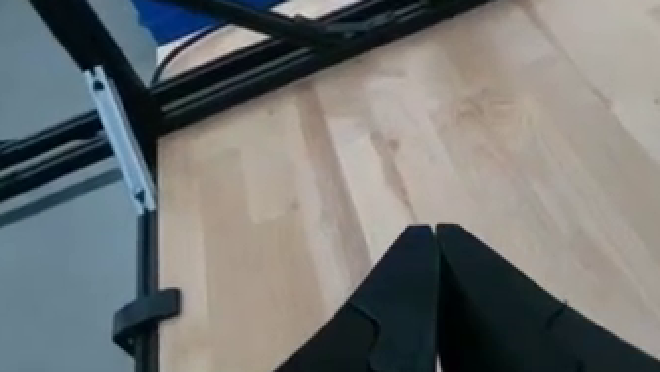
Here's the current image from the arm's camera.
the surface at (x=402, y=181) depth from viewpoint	0.555 meters
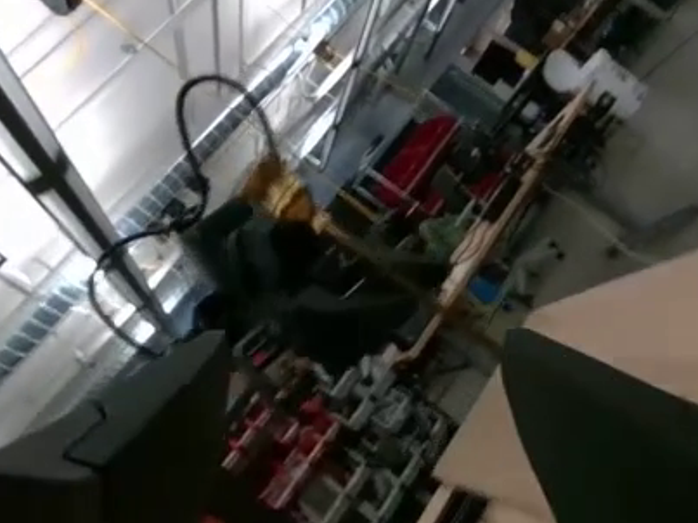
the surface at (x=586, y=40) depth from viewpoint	4.672 meters
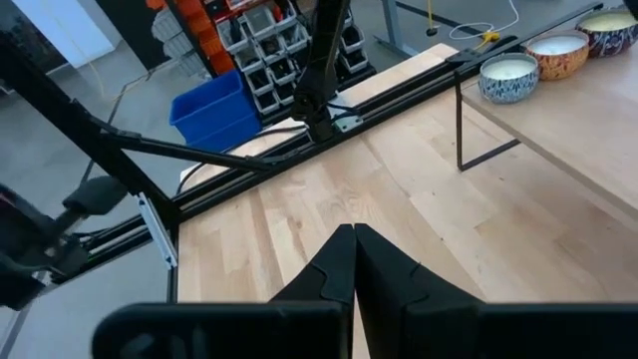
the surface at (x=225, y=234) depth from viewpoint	0.604 meters
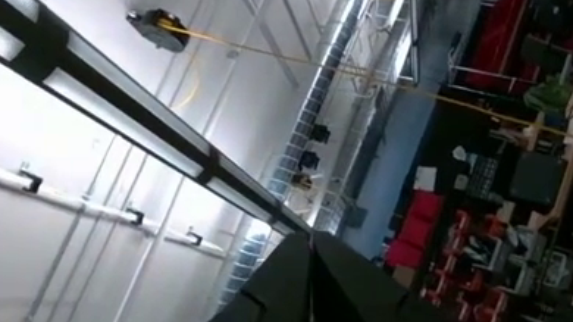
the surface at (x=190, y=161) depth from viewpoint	2.225 meters
